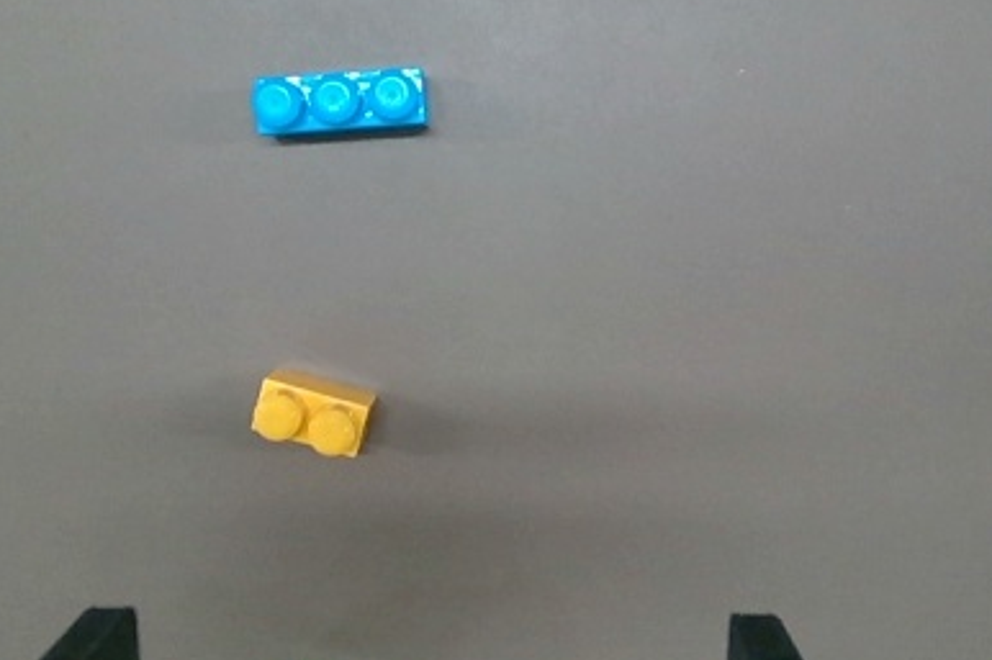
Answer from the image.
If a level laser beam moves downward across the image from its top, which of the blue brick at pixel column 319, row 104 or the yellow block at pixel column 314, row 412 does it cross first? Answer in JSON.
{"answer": "the blue brick"}
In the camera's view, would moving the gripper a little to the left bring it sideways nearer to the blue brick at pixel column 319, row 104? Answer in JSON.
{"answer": "yes"}
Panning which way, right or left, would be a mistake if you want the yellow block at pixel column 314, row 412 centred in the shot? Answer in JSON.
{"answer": "right"}
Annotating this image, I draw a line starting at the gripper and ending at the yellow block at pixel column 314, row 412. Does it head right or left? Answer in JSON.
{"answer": "left"}
